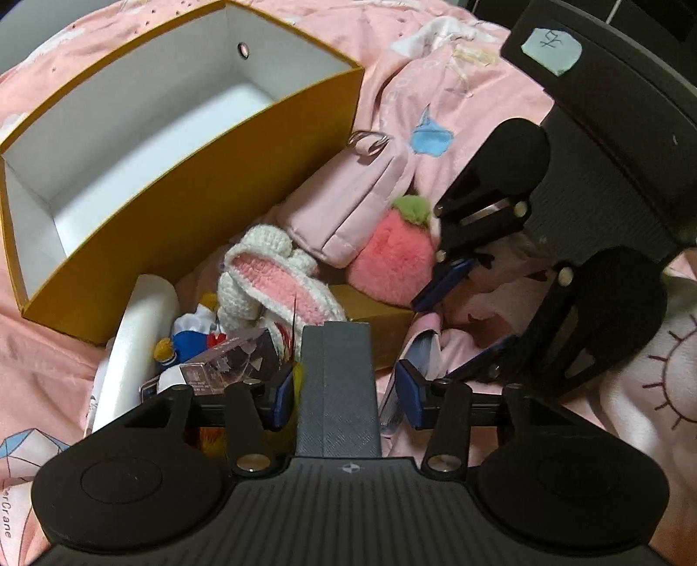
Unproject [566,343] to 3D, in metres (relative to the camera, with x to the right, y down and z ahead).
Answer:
(0.092, 0.023, 0.114)

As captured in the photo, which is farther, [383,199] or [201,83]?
[201,83]

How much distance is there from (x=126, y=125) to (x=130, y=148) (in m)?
0.033

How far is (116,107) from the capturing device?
0.779ft

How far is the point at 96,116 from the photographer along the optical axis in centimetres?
22.5

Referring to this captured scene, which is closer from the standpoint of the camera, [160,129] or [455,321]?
[455,321]

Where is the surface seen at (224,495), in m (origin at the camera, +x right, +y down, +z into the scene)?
(-0.024, 0.040, 0.050)

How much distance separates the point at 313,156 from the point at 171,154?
166 mm

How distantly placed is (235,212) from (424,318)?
0.154m

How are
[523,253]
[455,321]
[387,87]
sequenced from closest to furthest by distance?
[523,253] < [455,321] < [387,87]

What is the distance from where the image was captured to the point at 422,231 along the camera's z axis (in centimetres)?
21.8

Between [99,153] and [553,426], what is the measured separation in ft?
1.438

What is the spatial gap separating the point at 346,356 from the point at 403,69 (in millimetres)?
311

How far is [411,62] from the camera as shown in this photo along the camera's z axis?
290mm

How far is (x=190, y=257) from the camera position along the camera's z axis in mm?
224

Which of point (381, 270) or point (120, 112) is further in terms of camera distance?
point (120, 112)

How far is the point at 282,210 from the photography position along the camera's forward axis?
0.834 ft

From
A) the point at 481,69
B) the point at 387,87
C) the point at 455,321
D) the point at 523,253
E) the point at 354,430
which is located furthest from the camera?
the point at 387,87

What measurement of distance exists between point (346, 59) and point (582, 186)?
200mm

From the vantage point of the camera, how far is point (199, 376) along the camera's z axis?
150 mm

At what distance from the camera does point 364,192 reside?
23.0 centimetres

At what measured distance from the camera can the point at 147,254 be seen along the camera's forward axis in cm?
18.0

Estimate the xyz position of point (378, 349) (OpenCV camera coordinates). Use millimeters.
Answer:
(19, 39, 211)
